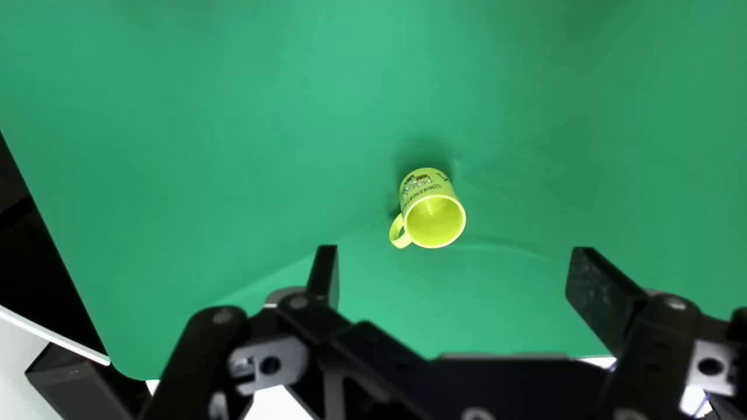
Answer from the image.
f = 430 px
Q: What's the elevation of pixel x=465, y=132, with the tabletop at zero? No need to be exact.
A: It's 0cm up.
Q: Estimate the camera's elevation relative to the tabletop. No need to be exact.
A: It's 60cm up.
